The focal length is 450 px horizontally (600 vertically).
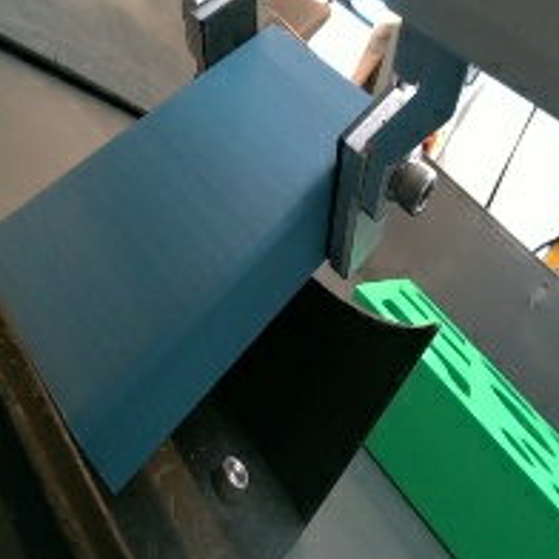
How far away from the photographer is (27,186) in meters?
0.19

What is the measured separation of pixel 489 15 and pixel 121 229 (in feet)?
0.27

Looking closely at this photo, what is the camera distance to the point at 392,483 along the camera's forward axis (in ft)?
0.79

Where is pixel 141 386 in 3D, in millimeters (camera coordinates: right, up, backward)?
(-29, -17, -92)

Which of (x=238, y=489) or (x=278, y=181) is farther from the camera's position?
(x=238, y=489)

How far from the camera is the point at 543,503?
215 mm

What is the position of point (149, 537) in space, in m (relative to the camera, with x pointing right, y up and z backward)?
(-0.032, -0.048, -0.110)

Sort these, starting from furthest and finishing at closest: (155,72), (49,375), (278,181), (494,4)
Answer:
(155,72) > (278,181) > (49,375) > (494,4)

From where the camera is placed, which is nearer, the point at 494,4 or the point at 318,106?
the point at 494,4

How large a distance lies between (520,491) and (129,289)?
0.21 m

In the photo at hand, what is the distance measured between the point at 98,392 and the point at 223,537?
58 mm

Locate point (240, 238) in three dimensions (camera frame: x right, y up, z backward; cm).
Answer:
(-0.9, 0.7, -10.4)

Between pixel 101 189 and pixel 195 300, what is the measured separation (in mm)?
36

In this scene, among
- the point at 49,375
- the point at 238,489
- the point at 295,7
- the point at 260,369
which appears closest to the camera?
the point at 49,375

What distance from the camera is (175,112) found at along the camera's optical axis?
122 mm

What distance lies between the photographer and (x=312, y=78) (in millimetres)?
129

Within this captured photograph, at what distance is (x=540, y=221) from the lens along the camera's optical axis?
7.111ft

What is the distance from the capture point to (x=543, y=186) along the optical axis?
219.9 centimetres

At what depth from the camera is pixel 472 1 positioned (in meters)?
0.06

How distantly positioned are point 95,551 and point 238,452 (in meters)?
0.07

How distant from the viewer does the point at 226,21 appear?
0.13m

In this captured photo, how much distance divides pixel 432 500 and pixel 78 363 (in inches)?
7.91

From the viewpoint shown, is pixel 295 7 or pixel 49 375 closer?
pixel 49 375
